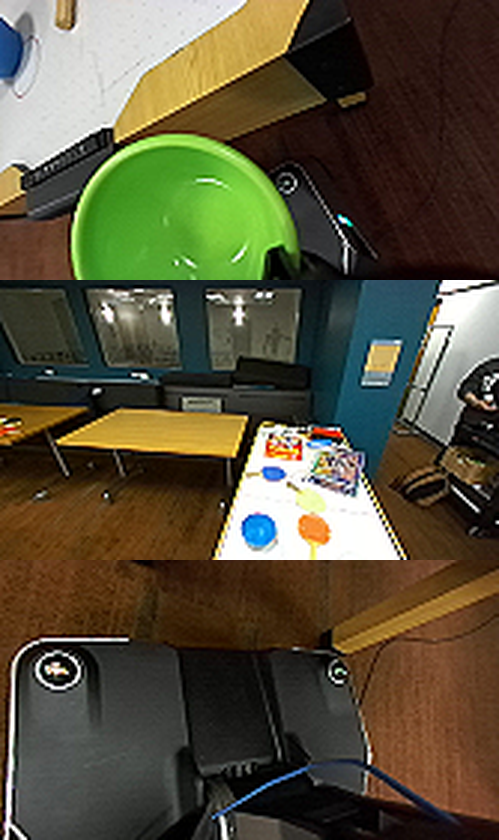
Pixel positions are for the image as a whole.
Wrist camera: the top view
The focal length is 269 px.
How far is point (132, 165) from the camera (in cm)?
16.4
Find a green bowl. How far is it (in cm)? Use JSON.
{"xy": [179, 216], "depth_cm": 17.8}
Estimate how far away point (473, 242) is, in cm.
73.4
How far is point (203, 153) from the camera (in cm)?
16.1
